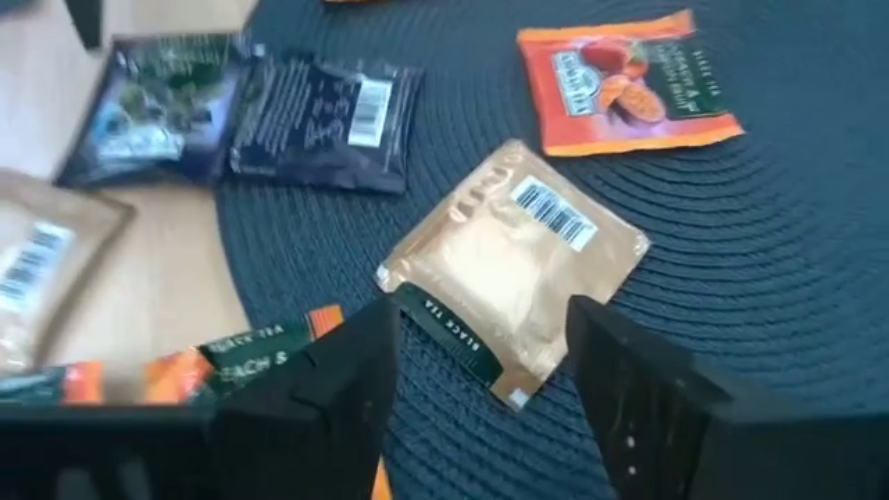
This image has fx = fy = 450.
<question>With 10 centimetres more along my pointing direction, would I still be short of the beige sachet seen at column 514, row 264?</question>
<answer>Nope</answer>
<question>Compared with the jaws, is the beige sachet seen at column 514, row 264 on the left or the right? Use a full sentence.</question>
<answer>To reach the beige sachet seen at column 514, row 264, the hand has to go right.</answer>
